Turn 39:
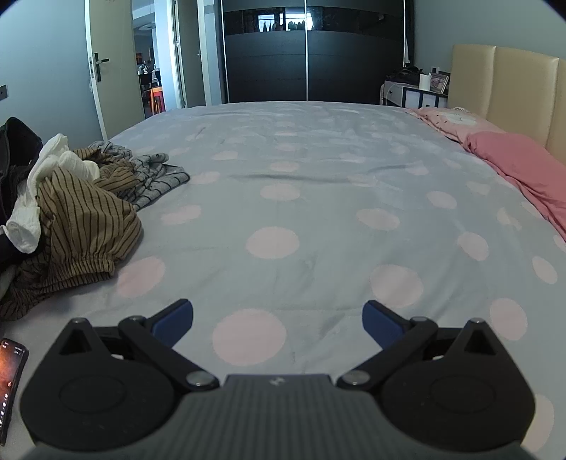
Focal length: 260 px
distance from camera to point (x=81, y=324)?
Maybe 6.8 cm.
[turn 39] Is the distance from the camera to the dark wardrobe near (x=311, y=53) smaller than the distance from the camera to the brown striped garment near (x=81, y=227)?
No.
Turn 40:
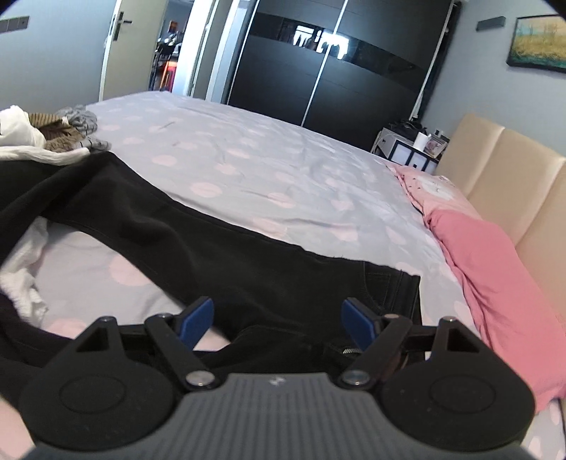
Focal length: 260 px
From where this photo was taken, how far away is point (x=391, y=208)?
About 82.8 cm.
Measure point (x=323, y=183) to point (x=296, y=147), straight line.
32.8 cm or so.
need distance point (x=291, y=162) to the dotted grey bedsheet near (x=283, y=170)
Just about 9.5 cm.
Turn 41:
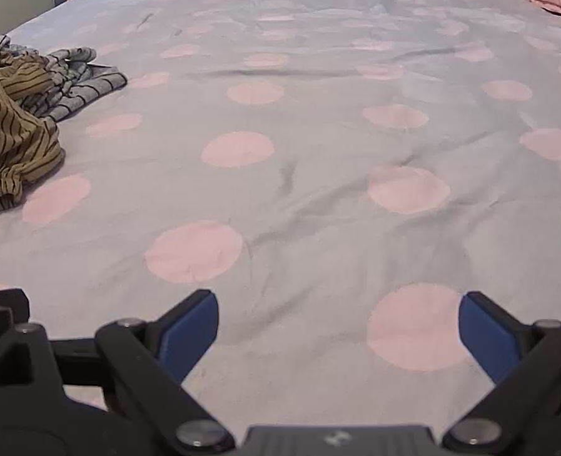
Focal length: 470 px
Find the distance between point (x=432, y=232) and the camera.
Roughly 34.3 cm from the viewpoint.
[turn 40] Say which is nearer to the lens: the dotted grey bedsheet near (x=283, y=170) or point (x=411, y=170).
I'd say the dotted grey bedsheet near (x=283, y=170).
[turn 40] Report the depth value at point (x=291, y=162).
It's 86.9 cm away.
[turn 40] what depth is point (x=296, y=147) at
Roughly 104.7 cm.
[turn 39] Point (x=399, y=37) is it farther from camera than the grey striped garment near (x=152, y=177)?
Yes.
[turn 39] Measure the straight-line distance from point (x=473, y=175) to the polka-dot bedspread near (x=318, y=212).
About 51.2 cm apart.
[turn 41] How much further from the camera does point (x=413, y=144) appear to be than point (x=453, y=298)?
Depth difference is 15.6 cm.
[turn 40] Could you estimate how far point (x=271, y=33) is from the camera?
182.4 cm from the camera.
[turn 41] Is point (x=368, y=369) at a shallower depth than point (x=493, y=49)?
Yes.
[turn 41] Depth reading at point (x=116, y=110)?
Point (x=116, y=110) sits about 56.1 cm away.
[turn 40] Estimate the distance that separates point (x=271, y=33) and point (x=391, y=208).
Around 203.1 cm, point to point.
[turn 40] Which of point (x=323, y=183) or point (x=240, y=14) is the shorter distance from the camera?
point (x=323, y=183)
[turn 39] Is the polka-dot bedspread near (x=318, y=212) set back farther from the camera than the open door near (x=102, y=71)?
No.
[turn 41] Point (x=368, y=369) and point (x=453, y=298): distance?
My estimate is 8.0 cm.
